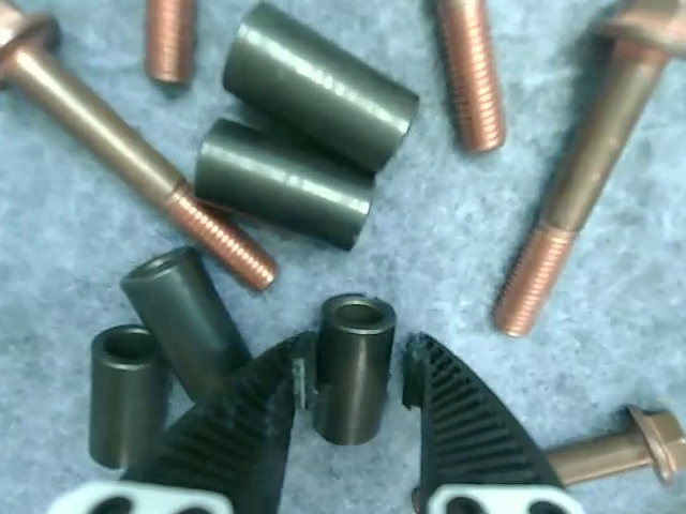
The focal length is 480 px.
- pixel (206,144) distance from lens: 9 cm
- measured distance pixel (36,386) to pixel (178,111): 9 cm
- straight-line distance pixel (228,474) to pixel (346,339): 4 cm
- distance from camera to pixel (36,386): 13 cm
